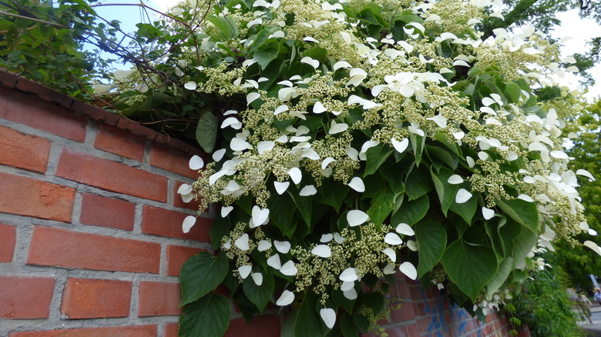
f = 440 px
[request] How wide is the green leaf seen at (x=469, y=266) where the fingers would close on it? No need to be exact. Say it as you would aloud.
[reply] Ten centimetres
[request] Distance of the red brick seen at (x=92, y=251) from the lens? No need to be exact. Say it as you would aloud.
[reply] Seventy-nine centimetres
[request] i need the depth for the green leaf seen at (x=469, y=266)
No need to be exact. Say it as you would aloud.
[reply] Eighty-four centimetres
